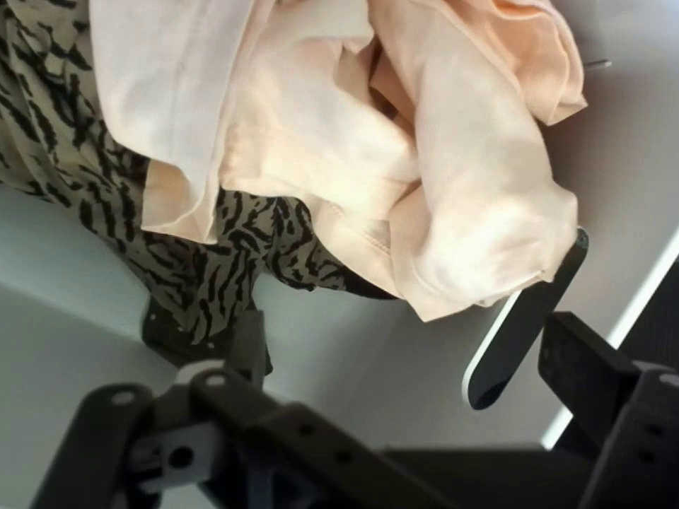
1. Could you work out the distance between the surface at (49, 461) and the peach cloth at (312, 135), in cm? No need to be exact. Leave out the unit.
20
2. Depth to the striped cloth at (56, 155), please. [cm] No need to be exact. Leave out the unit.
23
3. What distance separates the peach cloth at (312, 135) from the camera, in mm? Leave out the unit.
190
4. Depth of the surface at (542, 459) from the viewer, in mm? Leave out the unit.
97
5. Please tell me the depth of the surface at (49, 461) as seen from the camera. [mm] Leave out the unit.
242
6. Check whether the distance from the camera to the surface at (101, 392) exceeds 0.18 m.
No
